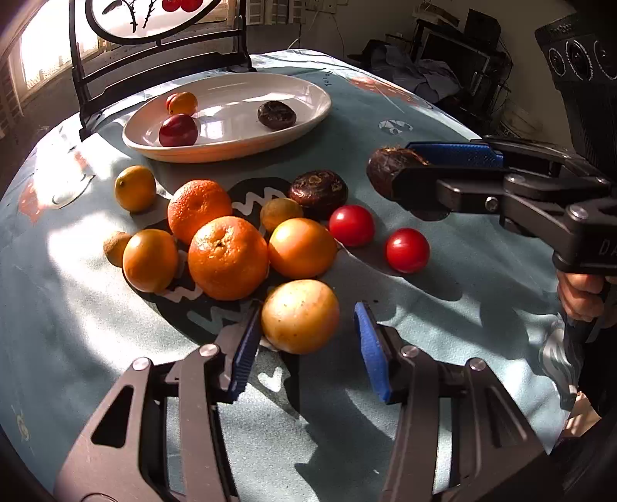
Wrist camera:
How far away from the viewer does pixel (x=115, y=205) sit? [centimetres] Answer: 16.3 cm.
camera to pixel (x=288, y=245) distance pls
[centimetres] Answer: The camera is 12.6 cm from pixel (x=288, y=245).
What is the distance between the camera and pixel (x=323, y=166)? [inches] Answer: I'd estimate 8.4 in.
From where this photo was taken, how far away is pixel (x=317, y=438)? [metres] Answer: Around 0.091 m.
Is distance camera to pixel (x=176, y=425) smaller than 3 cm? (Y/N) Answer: N
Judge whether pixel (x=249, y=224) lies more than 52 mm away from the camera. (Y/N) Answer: Y
